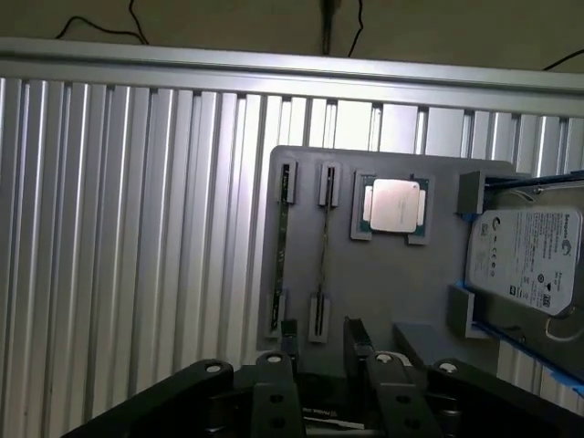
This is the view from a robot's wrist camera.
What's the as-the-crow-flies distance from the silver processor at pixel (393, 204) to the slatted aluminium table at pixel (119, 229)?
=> 24.2 centimetres
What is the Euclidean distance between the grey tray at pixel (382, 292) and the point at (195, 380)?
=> 23.8 centimetres
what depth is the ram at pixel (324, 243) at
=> 30.5 centimetres
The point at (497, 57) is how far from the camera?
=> 108.2 centimetres
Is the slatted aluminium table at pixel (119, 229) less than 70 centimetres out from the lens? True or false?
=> true
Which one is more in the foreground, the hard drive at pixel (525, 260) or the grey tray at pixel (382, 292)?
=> the hard drive
